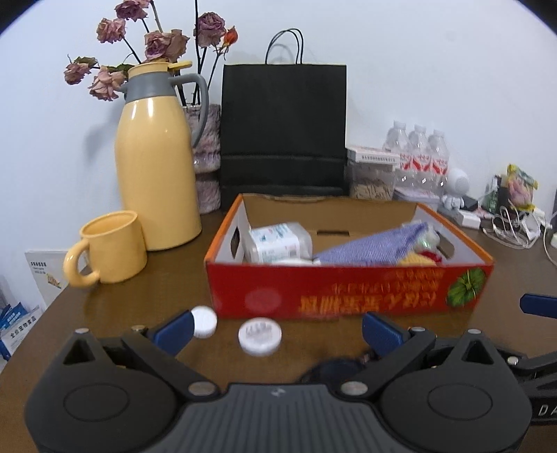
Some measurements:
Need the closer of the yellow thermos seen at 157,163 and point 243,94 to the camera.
Going with the yellow thermos seen at 157,163.
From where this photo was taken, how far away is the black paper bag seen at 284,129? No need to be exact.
Depth: 468 mm.
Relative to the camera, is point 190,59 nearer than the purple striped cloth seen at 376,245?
no
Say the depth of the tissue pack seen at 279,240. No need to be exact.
Estimated at 330 mm.
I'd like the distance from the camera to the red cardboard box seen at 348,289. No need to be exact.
Close to 236 mm.
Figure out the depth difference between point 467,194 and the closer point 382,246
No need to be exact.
My estimate is 358 mm.
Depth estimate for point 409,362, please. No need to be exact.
Looks like 69 mm.
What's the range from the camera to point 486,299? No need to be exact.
About 273 mm.
